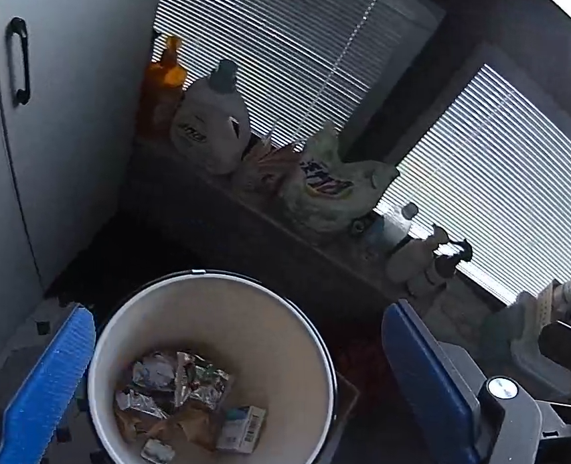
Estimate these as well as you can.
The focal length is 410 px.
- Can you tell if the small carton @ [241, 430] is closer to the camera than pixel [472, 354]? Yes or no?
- Yes
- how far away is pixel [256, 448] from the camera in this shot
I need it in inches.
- ~18.6 in
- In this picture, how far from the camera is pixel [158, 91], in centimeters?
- ~77.5 cm
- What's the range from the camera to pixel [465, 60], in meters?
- ~0.613 m
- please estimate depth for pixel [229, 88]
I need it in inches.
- ~29.0 in
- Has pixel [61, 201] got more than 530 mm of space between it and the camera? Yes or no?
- Yes
